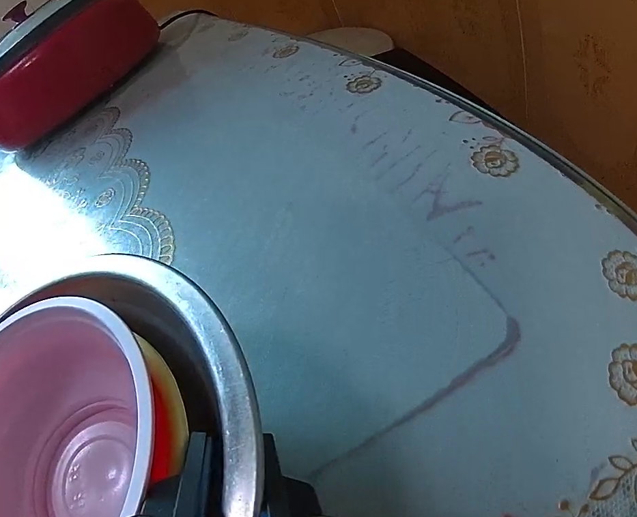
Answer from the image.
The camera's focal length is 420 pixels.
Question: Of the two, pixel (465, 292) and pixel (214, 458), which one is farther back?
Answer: Pixel (465, 292) is further away.

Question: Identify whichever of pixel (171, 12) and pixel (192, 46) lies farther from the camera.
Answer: Farther: pixel (171, 12)

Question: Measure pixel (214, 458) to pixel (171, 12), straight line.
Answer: It comes to 1.52 meters.

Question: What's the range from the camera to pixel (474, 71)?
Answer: Looks like 1.09 meters.

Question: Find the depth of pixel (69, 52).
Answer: Depth: 0.44 meters.

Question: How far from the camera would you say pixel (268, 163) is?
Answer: Estimated at 0.27 meters.

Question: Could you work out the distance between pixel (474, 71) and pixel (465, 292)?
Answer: Approximately 1.15 meters.

